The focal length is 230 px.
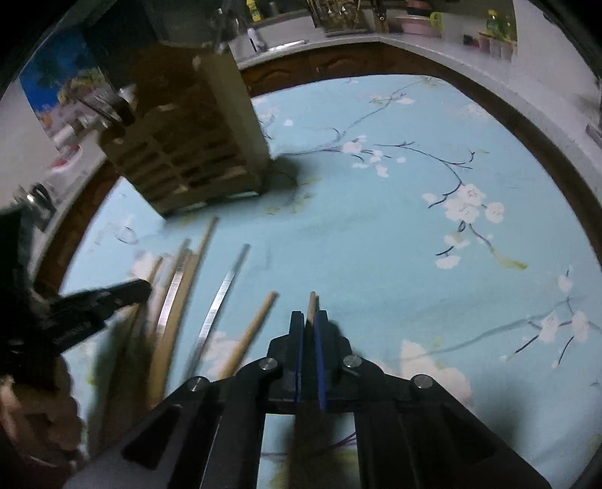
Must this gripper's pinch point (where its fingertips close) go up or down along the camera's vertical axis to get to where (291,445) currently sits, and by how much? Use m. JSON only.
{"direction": "down", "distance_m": 0.065}

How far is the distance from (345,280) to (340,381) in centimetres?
7.9

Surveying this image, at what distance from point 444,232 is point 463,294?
0.153 ft

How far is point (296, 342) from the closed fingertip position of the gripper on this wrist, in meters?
0.04

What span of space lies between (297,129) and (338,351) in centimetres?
27.7

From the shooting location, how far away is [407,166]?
18.4 centimetres

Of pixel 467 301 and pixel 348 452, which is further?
pixel 467 301

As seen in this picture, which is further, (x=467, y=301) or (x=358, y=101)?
(x=358, y=101)

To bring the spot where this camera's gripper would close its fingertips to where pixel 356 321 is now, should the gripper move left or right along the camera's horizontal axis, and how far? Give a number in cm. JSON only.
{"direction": "right", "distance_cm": 2.7}

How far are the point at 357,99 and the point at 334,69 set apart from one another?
87.2 cm

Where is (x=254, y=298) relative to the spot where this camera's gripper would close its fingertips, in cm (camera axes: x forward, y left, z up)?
(2.2, 3.6, 0.9)

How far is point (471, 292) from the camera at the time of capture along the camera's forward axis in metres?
0.11

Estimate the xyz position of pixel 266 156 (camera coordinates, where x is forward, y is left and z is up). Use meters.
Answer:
(0.225, 0.042, 0.106)

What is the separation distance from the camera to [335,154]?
0.22 meters

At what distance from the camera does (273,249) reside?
6.67 inches

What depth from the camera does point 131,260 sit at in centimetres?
22.0

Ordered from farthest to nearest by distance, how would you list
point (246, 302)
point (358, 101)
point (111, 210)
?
point (111, 210) → point (358, 101) → point (246, 302)

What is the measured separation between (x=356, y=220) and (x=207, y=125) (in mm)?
139

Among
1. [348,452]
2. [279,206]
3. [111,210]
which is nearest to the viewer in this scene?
[348,452]

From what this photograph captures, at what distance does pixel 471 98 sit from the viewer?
0.827 feet

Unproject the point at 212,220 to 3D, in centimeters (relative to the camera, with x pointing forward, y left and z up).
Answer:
(20.9, 9.0, 3.6)

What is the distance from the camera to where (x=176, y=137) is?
0.507ft

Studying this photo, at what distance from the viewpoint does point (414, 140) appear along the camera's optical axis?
0.668ft

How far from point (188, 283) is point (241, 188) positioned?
0.331ft

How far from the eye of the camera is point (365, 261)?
0.476ft

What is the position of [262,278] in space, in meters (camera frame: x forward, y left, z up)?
(0.159, 0.031, -0.014)

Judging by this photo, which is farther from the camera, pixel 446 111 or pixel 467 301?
pixel 446 111
